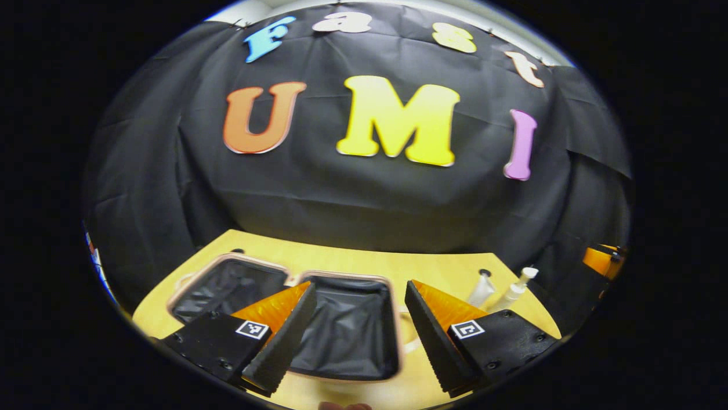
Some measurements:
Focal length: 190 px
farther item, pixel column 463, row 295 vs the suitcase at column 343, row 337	pixel column 463, row 295
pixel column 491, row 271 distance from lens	48.0 centimeters
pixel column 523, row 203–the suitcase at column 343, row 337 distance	77.2 centimeters
